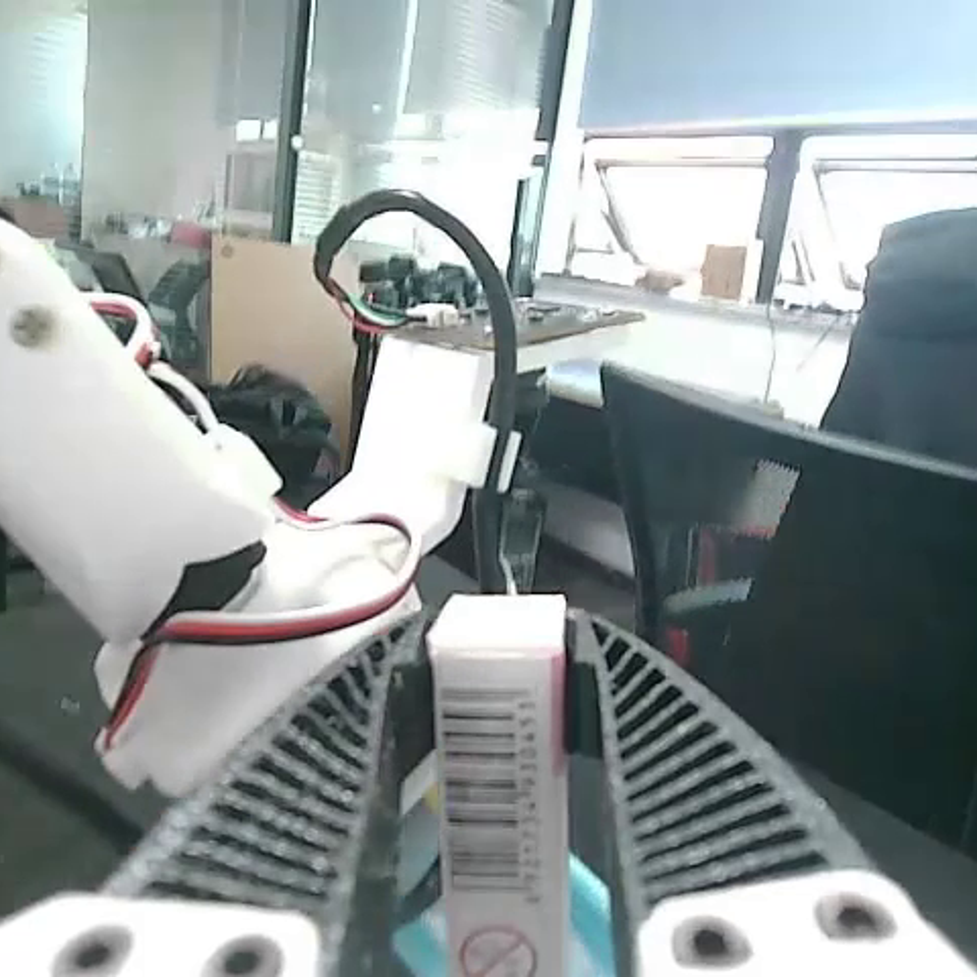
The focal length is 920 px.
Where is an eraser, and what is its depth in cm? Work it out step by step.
Position in the image: (501, 796)
Endpoints: (442, 786), (566, 784)
Size in the image = √((566 - 442)² + (786 - 784)²) = 124 px
Actual size ≈ 1.8 cm
Depth = focal length × actual size / size in the image = 920 × 1.8 / 124 = 13.4 cm
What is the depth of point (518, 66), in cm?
310.8
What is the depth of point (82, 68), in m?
2.757
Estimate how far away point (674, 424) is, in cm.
79.4
